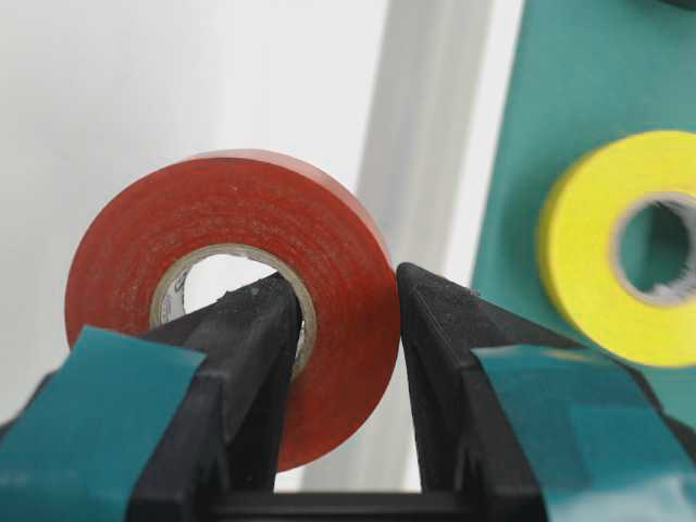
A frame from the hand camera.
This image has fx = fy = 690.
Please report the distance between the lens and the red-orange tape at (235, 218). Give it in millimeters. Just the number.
120
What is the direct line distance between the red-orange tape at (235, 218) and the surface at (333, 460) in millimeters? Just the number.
156
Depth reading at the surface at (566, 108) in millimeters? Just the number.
240
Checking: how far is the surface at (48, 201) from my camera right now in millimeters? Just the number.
250
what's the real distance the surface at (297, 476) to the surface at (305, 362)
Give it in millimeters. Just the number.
139
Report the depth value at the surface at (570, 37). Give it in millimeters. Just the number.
239
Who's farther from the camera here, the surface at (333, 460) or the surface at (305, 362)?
surface at (333, 460)
